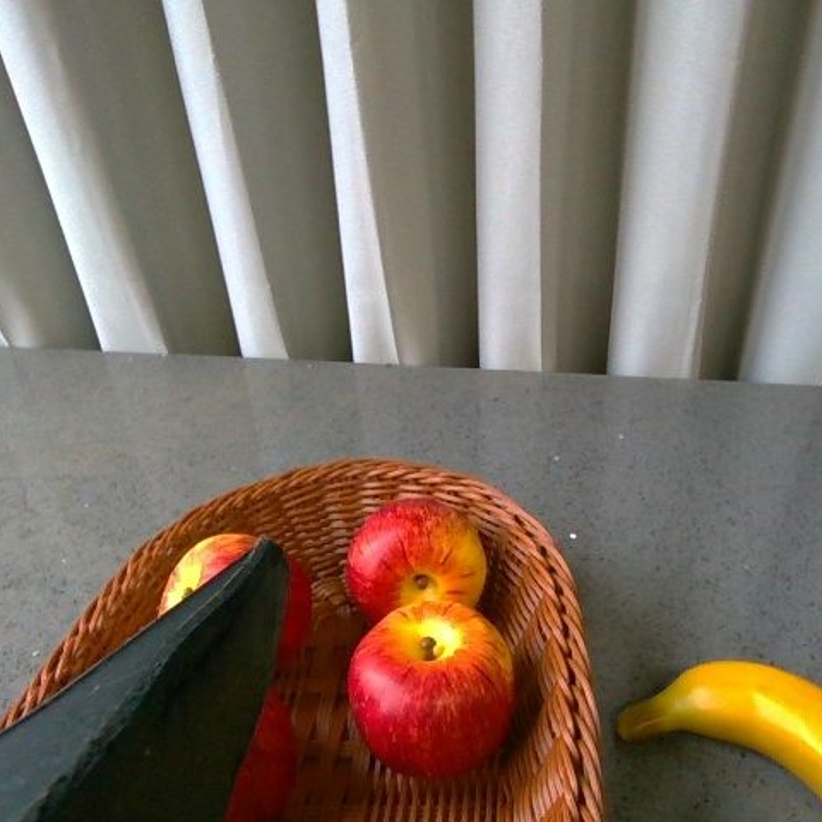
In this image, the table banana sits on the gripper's right.
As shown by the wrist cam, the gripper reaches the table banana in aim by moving down.
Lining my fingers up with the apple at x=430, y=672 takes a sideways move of 35 mm to the left.
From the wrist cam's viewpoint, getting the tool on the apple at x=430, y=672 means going down.
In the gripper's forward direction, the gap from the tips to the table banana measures 137 mm.
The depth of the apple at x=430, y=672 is 273 mm.
